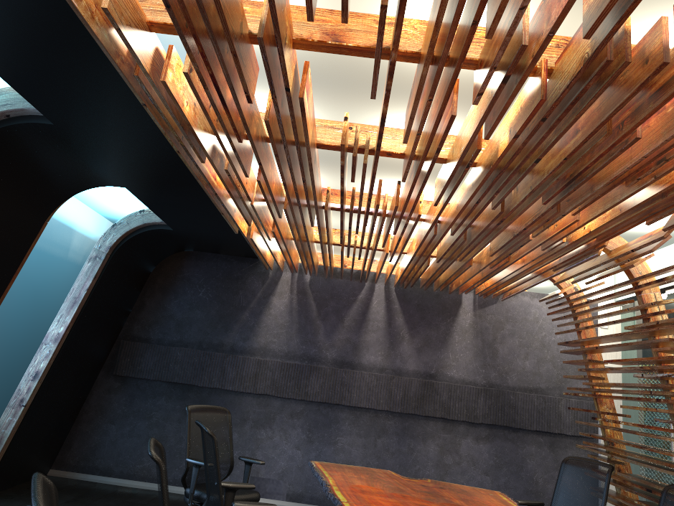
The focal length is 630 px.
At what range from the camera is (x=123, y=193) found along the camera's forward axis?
27.3 feet

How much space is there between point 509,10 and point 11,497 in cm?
730

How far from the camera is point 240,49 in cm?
272

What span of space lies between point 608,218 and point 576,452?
16.7ft

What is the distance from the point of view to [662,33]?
233 cm

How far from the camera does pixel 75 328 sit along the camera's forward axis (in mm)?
7397

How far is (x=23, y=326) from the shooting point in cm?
820

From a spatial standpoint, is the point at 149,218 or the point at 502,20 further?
the point at 149,218

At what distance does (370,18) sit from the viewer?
9.32ft

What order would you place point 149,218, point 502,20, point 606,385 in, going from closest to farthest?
point 502,20 < point 606,385 < point 149,218

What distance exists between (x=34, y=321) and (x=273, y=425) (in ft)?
11.1

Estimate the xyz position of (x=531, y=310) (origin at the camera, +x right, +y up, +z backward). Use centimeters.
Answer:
(271, -79, -891)

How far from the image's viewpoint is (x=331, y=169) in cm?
621

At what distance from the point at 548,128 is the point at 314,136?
1.50m

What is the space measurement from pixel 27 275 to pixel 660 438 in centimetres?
716

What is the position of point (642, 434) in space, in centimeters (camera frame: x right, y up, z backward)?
(267, -157, -572)

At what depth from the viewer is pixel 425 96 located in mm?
3032

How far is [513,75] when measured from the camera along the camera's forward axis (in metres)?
2.70

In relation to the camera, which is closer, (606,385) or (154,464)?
(606,385)

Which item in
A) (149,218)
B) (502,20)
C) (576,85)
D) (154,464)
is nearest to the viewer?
(502,20)

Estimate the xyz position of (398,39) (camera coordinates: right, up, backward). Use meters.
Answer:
(0.24, 0.83, -2.38)

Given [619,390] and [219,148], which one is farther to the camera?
[619,390]

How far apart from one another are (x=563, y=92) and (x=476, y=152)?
842mm
